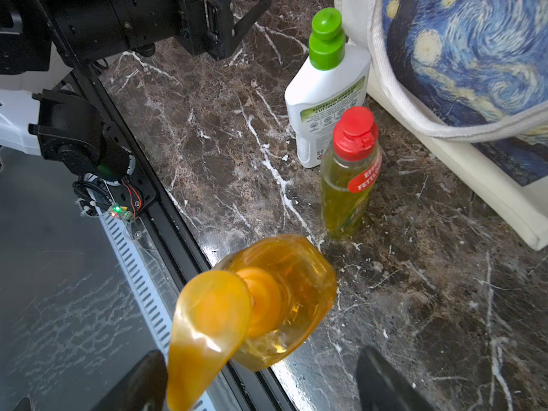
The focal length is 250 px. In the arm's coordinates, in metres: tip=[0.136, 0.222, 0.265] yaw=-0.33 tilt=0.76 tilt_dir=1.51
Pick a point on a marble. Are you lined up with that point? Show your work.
Marble: pixel (491, 318)
Spot straight below the gripper: (286, 338)
Error right in the picture ~ 0.204 m
Error up in the picture ~ -0.001 m
Picture right, in the arm's axes = (cos(yaw), sin(yaw)) = (cos(-0.33), sin(-0.33)) = (0.946, -0.324)
Picture up, in the arm's axes = (-sin(yaw), cos(yaw)) = (0.324, 0.946)
Move = error right * picture right + error up * picture up = 0.204 * (0.946, -0.324) + (-0.001) * (0.324, 0.946) = (0.193, -0.067) m
New position = tip + move = (0.136, 0.222) + (0.193, -0.067) = (0.329, 0.155) m
Distance to move = sqrt(0.193**2 + (-0.067)**2) = 0.204 m
Lined up (within 0.02 m)? 0.204 >= 0.02, so no
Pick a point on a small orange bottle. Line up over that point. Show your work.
Small orange bottle: pixel (271, 285)
Spot straight below the gripper: (286, 338)
Error right in the picture ~ -0.004 m
Error up in the picture ~ 0.028 m
Picture right, in the arm's axes = (cos(yaw), sin(yaw)) = (cos(-0.33), sin(-0.33)) = (0.946, -0.324)
Picture up, in the arm's axes = (-sin(yaw), cos(yaw)) = (0.324, 0.946)
Move = error right * picture right + error up * picture up = -0.004 * (0.946, -0.324) + 0.028 * (0.324, 0.946) = (0.005, 0.028) m
New position = tip + move = (0.136, 0.222) + (0.005, 0.028) = (0.141, 0.250) m
Distance to move = sqrt(0.005**2 + 0.028**2) = 0.028 m
Lined up to begin with (within 0.02 m)? 0.028 >= 0.02, so no
